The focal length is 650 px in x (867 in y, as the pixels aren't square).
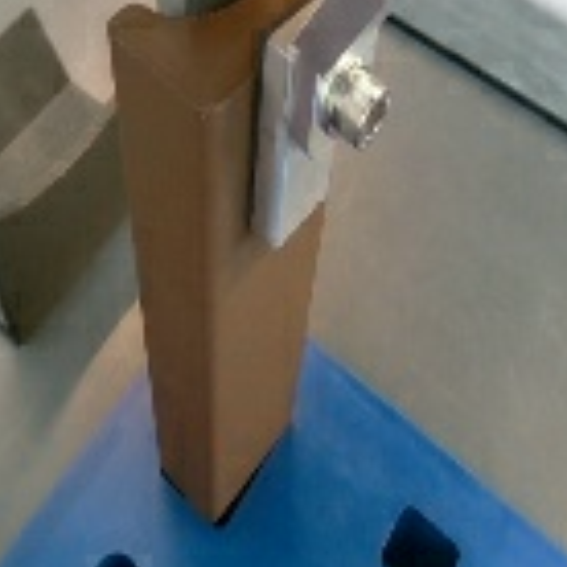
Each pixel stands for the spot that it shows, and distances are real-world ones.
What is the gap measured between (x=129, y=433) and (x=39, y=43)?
0.216 m

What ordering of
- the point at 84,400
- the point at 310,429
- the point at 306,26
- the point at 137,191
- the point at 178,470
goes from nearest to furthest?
the point at 306,26 → the point at 137,191 → the point at 178,470 → the point at 310,429 → the point at 84,400

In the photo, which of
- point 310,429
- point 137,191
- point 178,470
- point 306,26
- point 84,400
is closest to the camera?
point 306,26

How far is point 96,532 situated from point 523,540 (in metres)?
0.156

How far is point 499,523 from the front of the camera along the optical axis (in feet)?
0.811

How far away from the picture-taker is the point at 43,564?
220 mm

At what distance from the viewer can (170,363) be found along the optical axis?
0.185 metres

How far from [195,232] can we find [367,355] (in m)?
0.205

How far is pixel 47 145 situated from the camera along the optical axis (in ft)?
1.194

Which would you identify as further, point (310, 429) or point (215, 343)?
point (310, 429)

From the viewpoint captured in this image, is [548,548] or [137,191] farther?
[548,548]

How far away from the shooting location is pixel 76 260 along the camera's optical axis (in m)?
0.328

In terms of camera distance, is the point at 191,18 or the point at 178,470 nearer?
the point at 191,18

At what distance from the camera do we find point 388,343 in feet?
1.104

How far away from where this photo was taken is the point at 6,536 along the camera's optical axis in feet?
0.888

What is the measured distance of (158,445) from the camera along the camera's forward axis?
246 millimetres

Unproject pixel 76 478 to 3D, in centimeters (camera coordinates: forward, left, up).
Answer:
(23.5, 7.8, -5.6)

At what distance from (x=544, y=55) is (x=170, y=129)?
350mm

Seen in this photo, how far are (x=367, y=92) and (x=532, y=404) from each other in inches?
9.74

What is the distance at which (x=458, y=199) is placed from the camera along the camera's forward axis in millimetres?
384

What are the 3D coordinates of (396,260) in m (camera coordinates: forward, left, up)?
(0.360, -0.060, 0.009)

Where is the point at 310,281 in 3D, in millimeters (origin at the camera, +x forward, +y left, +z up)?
(202, -8, 0)

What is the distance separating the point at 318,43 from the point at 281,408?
13.8 cm
